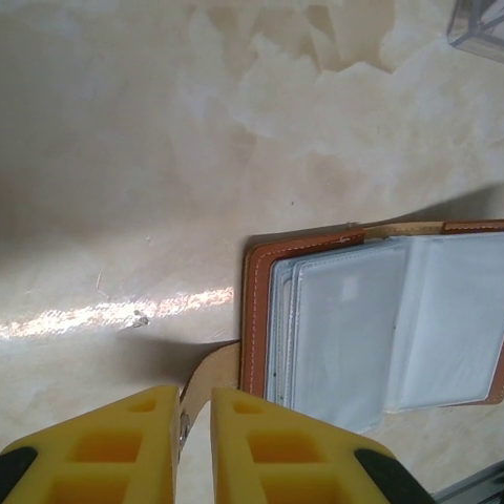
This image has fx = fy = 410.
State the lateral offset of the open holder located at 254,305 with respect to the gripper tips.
Right by 23 millimetres
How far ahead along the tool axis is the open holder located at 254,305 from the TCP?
67 millimetres
